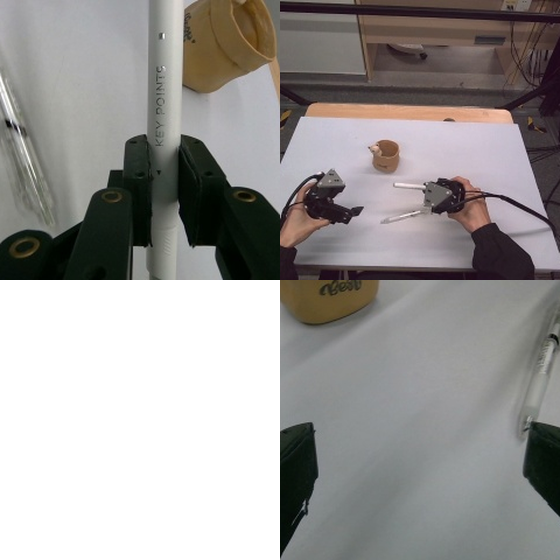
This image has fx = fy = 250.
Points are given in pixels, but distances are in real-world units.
The direct distance between the point at [294, 380] and the point at [357, 541] works out to 4.7 inches.
In this image, the depth of the point at [350, 293] is roughly 7.3 inches.
The distance from the camera to the cup seen at [327, 298] is 7.0 inches.
The camera is separated from the point at [346, 469] by 6.2 inches.
